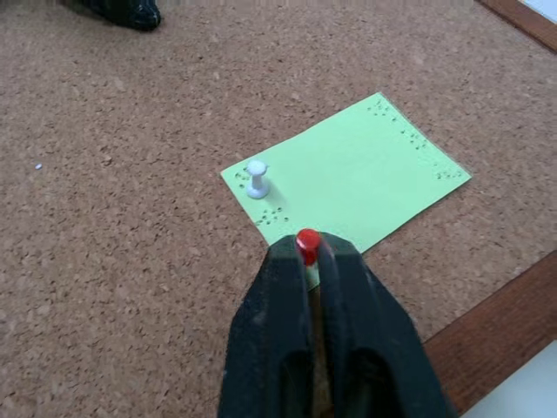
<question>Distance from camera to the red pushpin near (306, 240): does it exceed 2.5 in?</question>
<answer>yes</answer>
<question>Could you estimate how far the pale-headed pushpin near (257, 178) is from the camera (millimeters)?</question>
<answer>111 mm</answer>
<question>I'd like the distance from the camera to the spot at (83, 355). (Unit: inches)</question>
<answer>3.6 in</answer>
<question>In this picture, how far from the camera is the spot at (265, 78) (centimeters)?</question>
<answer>14.8 cm</answer>
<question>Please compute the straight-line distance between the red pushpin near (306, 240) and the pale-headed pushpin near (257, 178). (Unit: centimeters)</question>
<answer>2.8 cm</answer>
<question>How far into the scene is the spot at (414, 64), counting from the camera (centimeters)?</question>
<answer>15.7 cm</answer>
